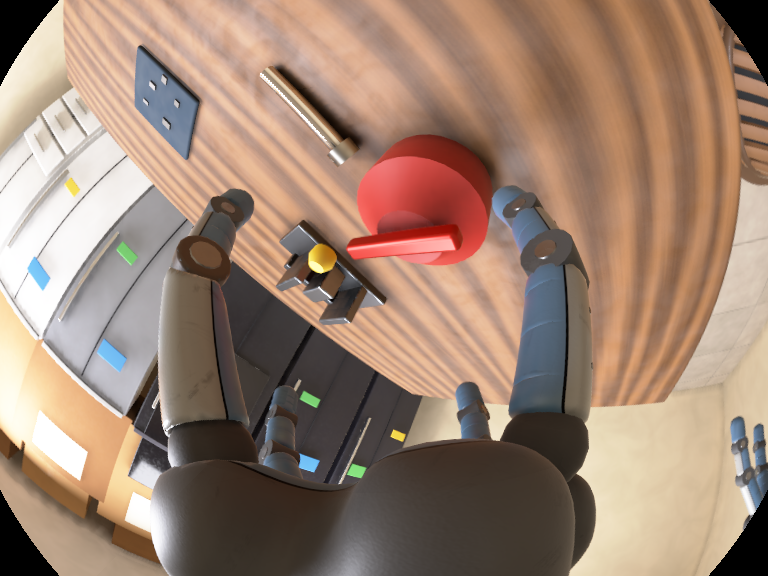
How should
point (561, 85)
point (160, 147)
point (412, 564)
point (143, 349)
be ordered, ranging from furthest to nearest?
point (143, 349), point (160, 147), point (561, 85), point (412, 564)

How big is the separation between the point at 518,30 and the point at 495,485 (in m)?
0.209

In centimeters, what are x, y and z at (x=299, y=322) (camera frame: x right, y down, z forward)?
(-70.7, 28.9, 209.8)

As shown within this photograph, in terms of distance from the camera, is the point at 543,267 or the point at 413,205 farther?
the point at 413,205

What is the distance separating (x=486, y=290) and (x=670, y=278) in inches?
9.16

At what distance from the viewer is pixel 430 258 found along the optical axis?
0.650 ft

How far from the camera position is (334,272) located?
1.204 feet

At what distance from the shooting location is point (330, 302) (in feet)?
1.373

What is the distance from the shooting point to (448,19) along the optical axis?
0.101m

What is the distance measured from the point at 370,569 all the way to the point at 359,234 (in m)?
0.318

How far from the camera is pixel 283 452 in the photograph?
0.432 feet

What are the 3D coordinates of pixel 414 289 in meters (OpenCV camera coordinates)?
(0.043, 0.002, 0.368)

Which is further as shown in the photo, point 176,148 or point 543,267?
point 176,148

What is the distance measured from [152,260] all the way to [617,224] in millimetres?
2191

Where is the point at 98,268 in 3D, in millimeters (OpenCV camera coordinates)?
(-1967, -134, 1018)

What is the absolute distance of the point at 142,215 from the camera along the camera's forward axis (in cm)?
128.2

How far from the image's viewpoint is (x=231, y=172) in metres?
0.307

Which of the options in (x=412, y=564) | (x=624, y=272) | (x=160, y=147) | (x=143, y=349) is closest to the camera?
(x=412, y=564)

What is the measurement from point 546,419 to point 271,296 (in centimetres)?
212.4

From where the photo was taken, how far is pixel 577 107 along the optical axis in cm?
11.3

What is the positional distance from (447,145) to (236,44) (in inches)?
9.11

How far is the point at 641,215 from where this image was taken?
13.9 centimetres

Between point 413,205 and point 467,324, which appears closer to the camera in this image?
point 413,205
